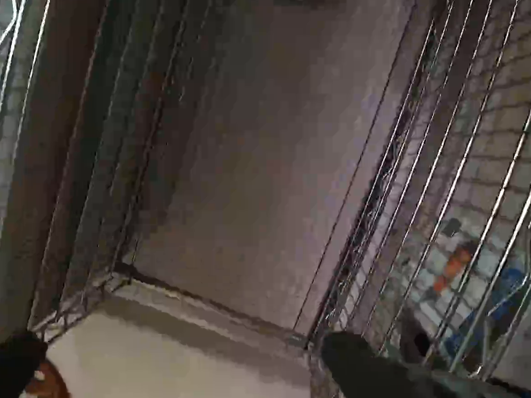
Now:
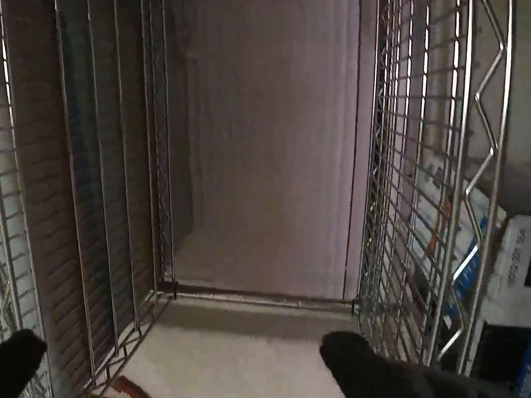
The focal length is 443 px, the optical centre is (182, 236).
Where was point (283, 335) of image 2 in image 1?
[223, 353]
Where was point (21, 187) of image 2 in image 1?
[29, 85]
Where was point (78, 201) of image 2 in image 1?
[76, 136]
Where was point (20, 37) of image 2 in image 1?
out of view
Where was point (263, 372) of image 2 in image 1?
[193, 386]
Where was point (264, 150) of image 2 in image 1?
[261, 163]
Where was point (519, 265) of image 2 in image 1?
out of view
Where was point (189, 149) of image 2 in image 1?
[187, 139]
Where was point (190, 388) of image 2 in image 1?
[112, 383]
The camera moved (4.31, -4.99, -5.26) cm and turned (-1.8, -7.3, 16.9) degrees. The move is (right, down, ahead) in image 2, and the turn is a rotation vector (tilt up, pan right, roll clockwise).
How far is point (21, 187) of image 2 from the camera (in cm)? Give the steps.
Match in image 1: (29, 85)
Lens distortion: small
Corrected for the turn = (29, 85) rotated by (1.8, 7.3, -16.9) degrees = (50, 118)
Parallax in y = 118 - 187 = -69 px
Pixels from centre = 118 - 236 = -118 px
Depth = (focal length * move down - pixels from centre * move ahead) / parallax = (443 * (-4.99) - (-118) * (-5.26)) / (-69) = (-2210.57 - 620.68) / (-69) = -2831.25 / (-69) = 41.0 cm
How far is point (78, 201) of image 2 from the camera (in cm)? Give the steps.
Match in image 1: (76, 136)
Lens distortion: small
Corrected for the turn = (76, 136) rotated by (1.8, 7.3, -16.9) degrees = (107, 151)
Parallax in y = 151 - 201 = -50 px
Pixels from centre = 151 - 236 = -85 px
Depth = (focal length * move down - pixels from centre * move ahead) / parallax = (443 * (-4.99) - (-85) * (-5.26)) / (-50) = (-2210.57 - 447.1) / (-50) = -2657.67 / (-50) = 53.2 cm
